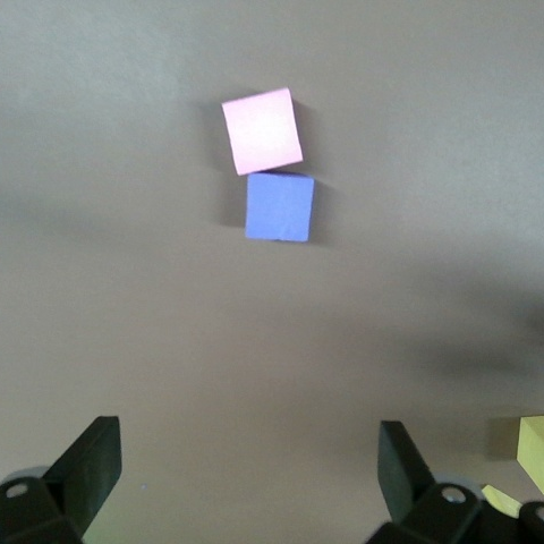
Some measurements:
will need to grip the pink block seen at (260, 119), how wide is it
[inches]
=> 2.3 inches.
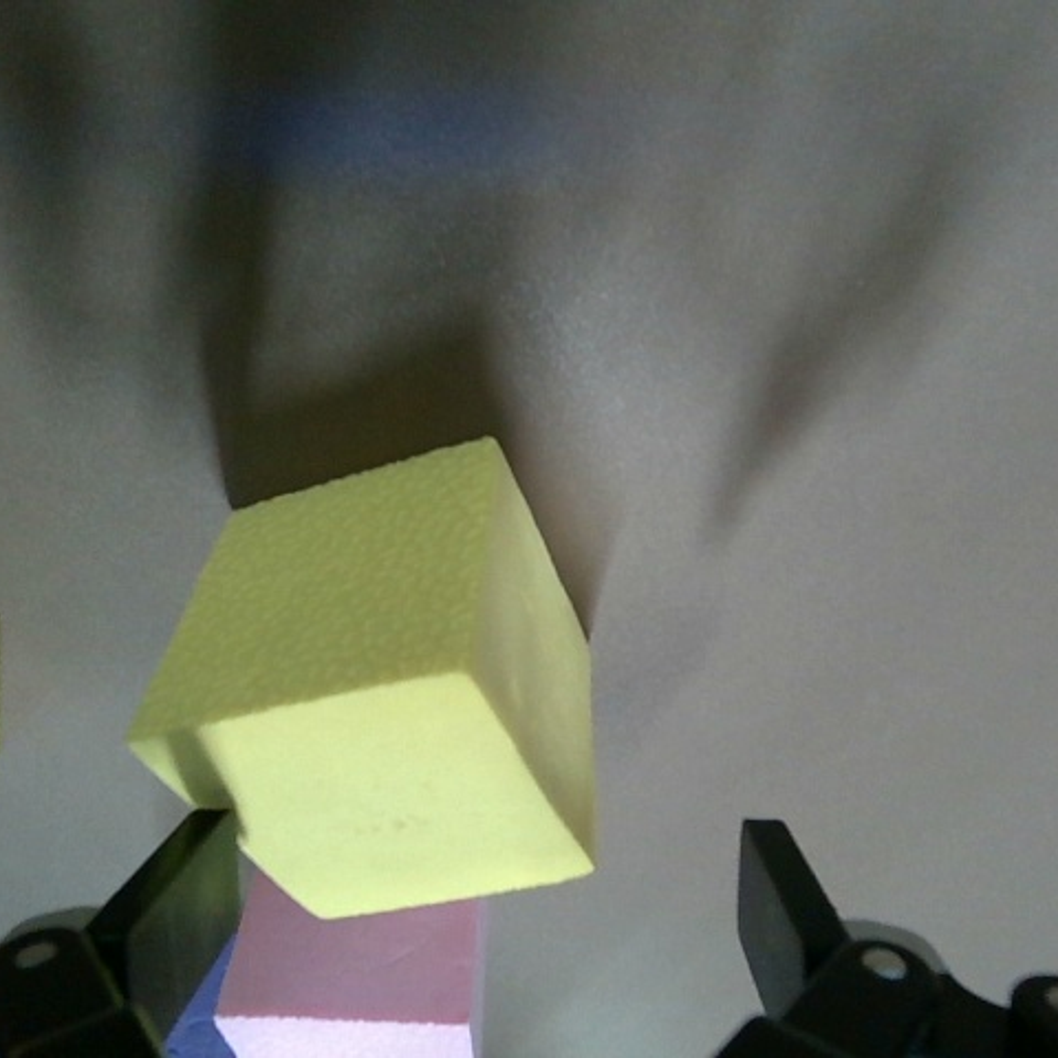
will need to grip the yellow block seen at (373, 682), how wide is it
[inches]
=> 3.4 inches.
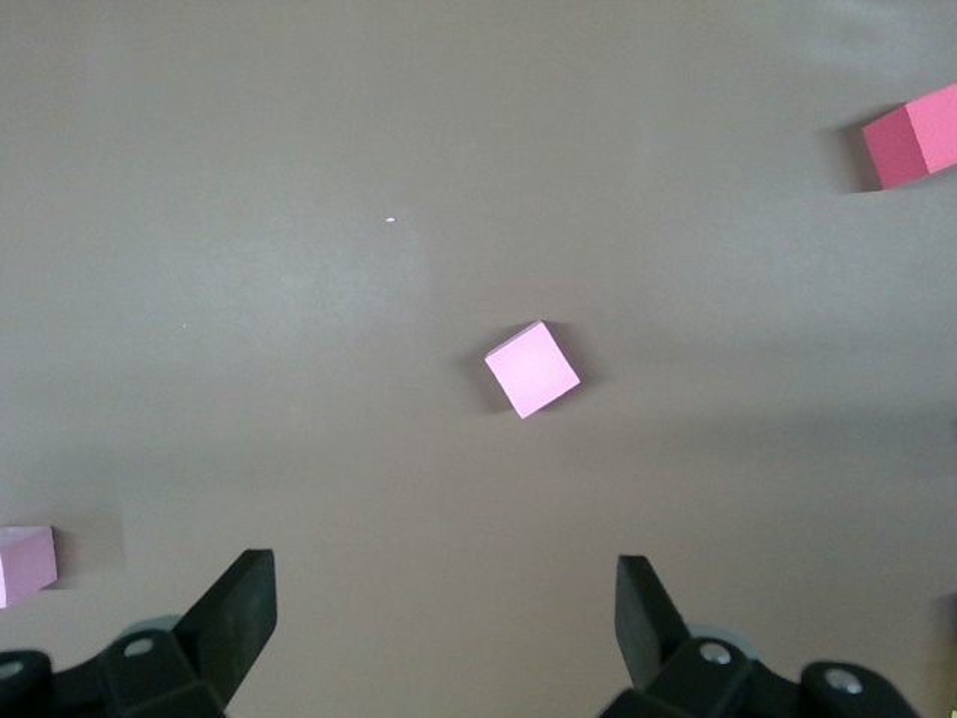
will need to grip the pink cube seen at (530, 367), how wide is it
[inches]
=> 2.3 inches.
